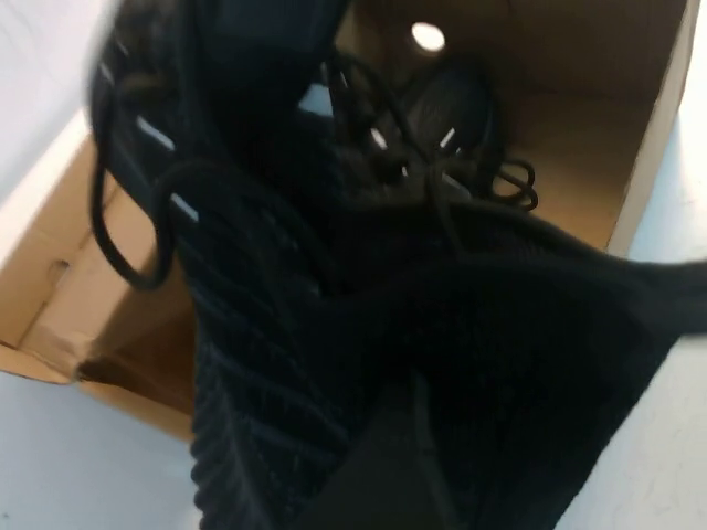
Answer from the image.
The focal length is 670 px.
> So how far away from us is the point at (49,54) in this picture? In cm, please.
61.2 centimetres.
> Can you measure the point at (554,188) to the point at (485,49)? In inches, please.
4.4 inches.
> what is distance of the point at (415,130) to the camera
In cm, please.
42.0 centimetres.
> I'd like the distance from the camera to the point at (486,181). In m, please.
0.433 metres.
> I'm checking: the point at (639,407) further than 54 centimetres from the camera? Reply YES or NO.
NO.
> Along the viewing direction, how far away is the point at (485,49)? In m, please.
0.468 metres.
